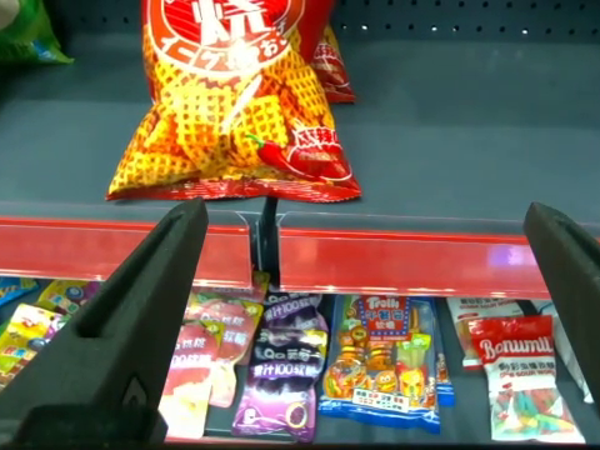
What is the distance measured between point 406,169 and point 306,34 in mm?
110

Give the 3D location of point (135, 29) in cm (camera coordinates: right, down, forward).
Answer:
(-18.2, -21.8, 47.5)

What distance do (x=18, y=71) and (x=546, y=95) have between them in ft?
1.627

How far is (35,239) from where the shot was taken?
0.270m

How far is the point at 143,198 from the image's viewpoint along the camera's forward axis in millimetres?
268

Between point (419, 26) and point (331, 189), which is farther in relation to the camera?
point (419, 26)

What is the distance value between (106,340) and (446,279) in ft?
0.672

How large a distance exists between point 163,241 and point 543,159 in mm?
289

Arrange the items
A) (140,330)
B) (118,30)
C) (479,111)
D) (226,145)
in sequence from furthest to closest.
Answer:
(118,30)
(479,111)
(226,145)
(140,330)

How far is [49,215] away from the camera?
0.270 metres

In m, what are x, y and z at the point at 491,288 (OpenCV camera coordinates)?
(0.116, 0.038, 0.238)

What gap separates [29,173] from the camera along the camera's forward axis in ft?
0.988

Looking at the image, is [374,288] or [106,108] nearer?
[374,288]

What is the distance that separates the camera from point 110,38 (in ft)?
1.516

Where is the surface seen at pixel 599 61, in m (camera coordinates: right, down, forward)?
(0.312, -0.170, 0.400)

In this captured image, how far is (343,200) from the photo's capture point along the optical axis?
25.1cm

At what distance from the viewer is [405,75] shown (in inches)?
15.45

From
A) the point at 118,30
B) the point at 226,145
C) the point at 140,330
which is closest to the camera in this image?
the point at 140,330

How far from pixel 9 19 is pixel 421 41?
0.406 metres

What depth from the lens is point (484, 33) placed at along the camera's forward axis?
17.50 inches

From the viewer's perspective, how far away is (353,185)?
0.815 ft

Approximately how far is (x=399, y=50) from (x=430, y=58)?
36 millimetres

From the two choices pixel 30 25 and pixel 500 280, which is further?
pixel 30 25
